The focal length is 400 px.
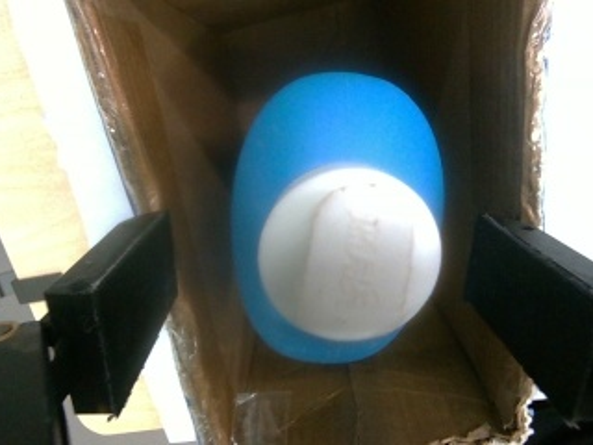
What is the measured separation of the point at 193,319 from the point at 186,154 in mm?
55

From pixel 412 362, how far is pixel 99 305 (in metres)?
0.124

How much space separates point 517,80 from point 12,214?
1.097 ft

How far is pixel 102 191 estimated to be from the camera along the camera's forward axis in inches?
10.82

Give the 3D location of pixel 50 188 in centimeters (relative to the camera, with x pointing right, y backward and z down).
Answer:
(-17.9, -28.6, -2.5)

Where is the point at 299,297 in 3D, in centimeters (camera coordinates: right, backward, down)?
(0.0, -6.8, 1.3)

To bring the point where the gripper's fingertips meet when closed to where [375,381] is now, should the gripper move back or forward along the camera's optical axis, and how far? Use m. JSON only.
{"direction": "forward", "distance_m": 0.036}

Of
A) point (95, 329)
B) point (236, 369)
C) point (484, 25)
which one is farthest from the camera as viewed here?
point (236, 369)

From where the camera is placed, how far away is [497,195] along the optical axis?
0.311ft

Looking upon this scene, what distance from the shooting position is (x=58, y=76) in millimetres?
252

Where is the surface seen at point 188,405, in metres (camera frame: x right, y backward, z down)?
(-0.033, -0.120, 0.055)

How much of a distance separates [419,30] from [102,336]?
5.92 inches

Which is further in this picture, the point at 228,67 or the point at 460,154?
the point at 228,67

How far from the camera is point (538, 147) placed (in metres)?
0.094

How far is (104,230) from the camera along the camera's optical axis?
28.4 cm

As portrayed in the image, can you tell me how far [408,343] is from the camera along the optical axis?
0.160 meters

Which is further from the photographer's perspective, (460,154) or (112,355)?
(460,154)

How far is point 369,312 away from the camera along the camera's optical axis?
6.8 cm

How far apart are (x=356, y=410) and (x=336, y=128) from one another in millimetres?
106

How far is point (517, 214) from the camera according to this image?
0.087 meters

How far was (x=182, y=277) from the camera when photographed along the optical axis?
99mm

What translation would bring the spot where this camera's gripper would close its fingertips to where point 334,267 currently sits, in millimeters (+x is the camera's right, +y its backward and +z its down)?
(1, 49, 0)

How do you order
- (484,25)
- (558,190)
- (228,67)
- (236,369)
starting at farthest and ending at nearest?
(558,190), (228,67), (236,369), (484,25)

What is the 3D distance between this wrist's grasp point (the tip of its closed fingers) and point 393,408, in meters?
0.067

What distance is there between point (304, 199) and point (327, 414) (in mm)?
107

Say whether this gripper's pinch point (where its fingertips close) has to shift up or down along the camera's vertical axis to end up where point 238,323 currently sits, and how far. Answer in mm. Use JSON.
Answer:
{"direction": "down", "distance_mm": 33}

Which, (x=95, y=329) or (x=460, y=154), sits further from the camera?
(x=460, y=154)
